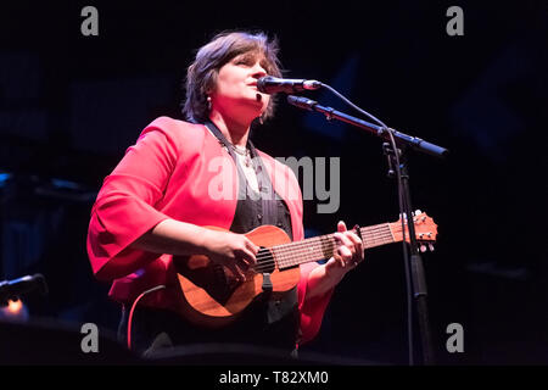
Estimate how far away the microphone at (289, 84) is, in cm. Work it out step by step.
Opposite edges: (257, 84), (321, 84)
Actual size across the line of sight ≈ 26.3 cm
Size in the image = 321 - 257 = 64 px
Focal length ≈ 610 px
Distance = focal length × actual size / size in the image = 610 × 26.3 / 64 = 250.7 cm
